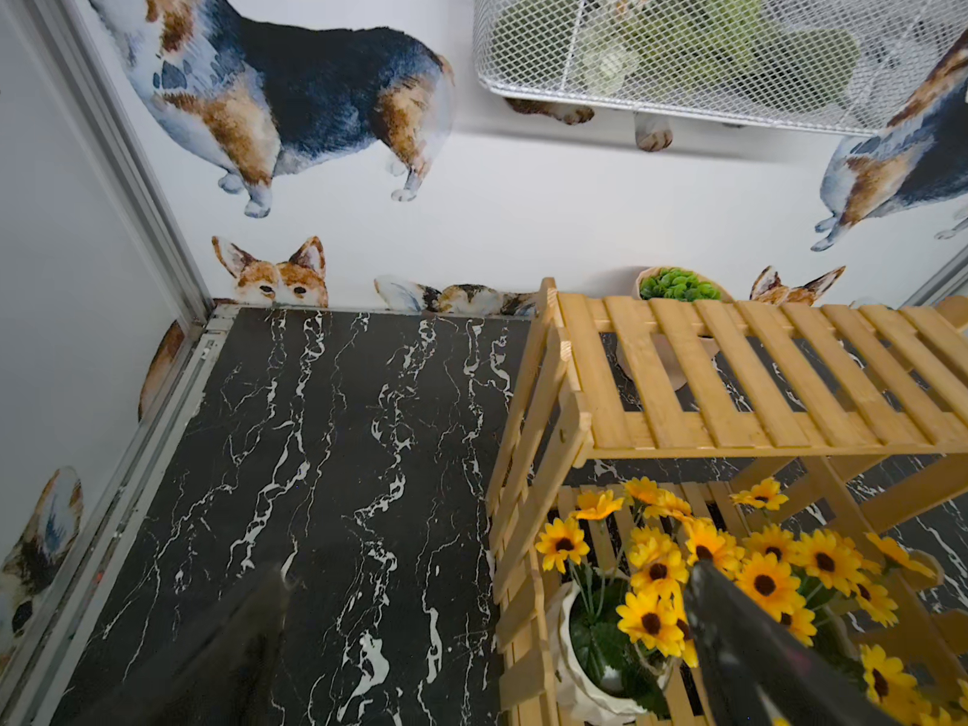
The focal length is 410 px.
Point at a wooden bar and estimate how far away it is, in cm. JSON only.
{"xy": [772, 406], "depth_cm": 20.6}
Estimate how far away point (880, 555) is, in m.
0.282
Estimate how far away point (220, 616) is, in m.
0.073
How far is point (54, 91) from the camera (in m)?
0.368
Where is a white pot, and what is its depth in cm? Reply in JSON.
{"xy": [590, 704], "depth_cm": 27.0}
